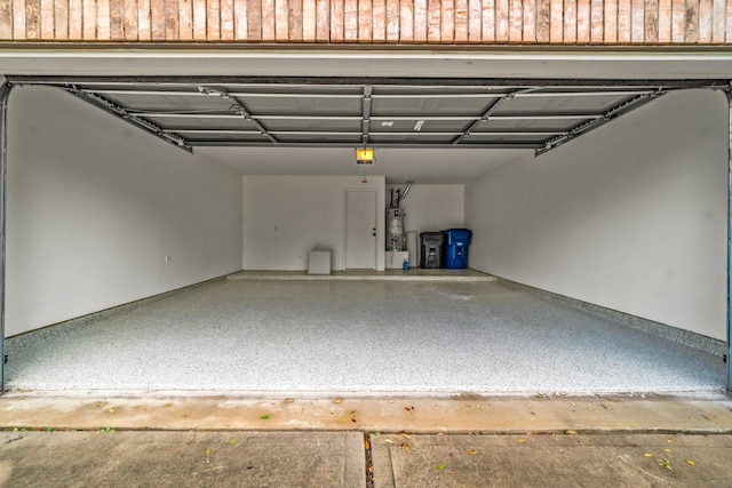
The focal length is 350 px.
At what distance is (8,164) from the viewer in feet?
9.65

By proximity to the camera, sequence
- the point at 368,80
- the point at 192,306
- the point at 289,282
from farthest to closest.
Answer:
1. the point at 289,282
2. the point at 192,306
3. the point at 368,80

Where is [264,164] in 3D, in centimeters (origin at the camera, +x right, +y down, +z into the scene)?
(-203, -161, 694)

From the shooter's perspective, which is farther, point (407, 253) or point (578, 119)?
point (407, 253)

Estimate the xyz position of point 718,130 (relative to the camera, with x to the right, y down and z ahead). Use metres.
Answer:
(3.01, -0.97, 2.95)

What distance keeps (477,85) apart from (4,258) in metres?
3.43

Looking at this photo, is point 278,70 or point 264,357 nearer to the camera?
point 278,70

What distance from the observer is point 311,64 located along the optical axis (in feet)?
7.11

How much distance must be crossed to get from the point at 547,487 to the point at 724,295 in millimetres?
2664

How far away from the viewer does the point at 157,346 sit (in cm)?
313

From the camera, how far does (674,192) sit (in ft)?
10.9

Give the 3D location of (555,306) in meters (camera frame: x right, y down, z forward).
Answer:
(2.65, 0.88, 4.84)

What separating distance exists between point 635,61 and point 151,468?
11.2 ft

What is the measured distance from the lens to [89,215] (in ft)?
12.5

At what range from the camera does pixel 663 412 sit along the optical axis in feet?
6.81

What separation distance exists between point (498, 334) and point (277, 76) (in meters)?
3.10

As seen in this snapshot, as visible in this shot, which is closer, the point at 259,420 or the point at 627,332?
the point at 259,420

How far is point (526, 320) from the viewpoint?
162 inches

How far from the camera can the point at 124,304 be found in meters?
4.33

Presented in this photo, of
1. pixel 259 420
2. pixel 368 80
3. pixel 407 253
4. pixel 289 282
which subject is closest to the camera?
pixel 259 420

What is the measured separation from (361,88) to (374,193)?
507 centimetres

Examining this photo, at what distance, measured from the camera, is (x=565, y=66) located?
2166 mm

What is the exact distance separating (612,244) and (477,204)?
15.1ft
